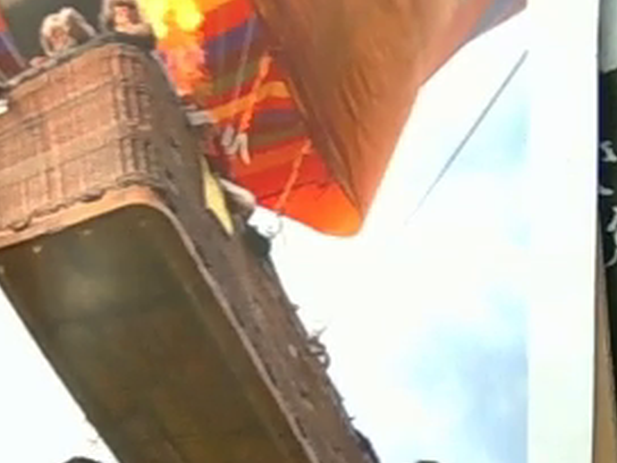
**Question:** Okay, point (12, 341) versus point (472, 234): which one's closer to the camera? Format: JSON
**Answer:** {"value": "point (472, 234)"}

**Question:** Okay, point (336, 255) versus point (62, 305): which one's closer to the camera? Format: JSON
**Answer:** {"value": "point (336, 255)"}

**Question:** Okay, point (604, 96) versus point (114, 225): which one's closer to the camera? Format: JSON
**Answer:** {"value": "point (604, 96)"}

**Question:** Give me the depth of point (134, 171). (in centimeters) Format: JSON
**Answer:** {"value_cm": 27.8}

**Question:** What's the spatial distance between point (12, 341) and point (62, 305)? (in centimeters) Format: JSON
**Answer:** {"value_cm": 3.6}

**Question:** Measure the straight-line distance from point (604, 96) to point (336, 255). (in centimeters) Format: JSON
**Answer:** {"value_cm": 7.6}

